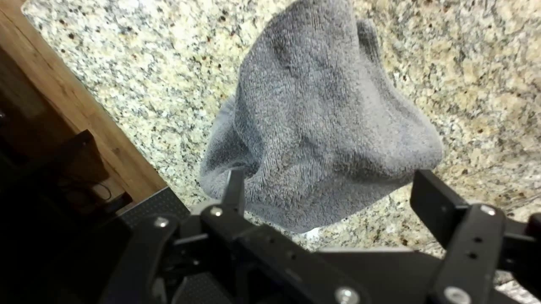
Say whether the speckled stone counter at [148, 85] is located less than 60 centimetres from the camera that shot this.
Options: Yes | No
Yes
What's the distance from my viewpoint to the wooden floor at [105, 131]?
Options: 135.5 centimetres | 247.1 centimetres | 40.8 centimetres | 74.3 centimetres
135.5 centimetres
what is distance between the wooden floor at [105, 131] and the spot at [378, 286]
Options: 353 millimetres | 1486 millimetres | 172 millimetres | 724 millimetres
1486 millimetres
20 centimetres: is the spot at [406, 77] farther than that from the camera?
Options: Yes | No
Yes
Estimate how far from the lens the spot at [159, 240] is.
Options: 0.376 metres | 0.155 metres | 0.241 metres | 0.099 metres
0.099 metres
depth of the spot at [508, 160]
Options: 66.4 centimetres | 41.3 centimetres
41.3 centimetres
